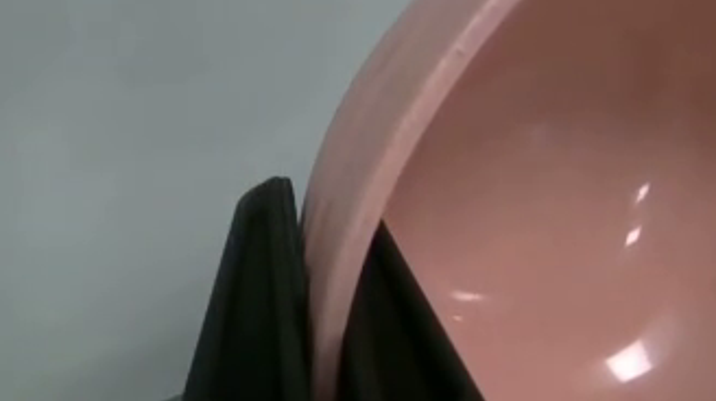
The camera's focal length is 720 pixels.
- What is the Euclidean distance between the bowl located at (631, 262) and the spot at pixel (289, 365), in m? Reply in plain English.
- It comes to 0.110 m.
- which one closer to camera, the spot at pixel (559, 240) or the spot at pixel (289, 365)? Reply in plain English.
- I'd say the spot at pixel (289, 365).
- which is nearer, the spot at pixel (328, 245) or the bowl located at (631, 262)
Reply in plain English.
- Looks like the spot at pixel (328, 245).
- How far into the scene is the spot at pixel (570, 94), counting from the camera, in m? Reply in plain English.
- The camera is 0.146 m from the spot at pixel (570, 94).
- camera to the spot at pixel (291, 391) distance pls
Report lengths in m. Reply in plain English.
- The depth is 0.075 m.
- how far is it the spot at pixel (559, 240) to the spot at pixel (570, 94)
Report lengths in m. Reply in plain English.
- Estimated: 0.032 m.
- So how far away from us is the spot at pixel (524, 62) in this picture, in m? Reply in plain English.
- Somewhere near 0.138 m.
